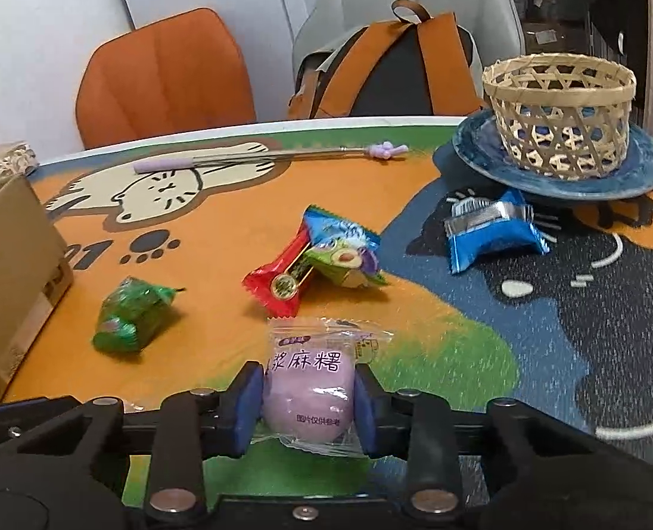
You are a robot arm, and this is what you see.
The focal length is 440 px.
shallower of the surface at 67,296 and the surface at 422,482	The surface at 422,482
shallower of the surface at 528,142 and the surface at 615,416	The surface at 615,416
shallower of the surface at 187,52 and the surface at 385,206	The surface at 385,206
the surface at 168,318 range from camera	26.3 centimetres
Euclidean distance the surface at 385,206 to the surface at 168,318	16.6 centimetres
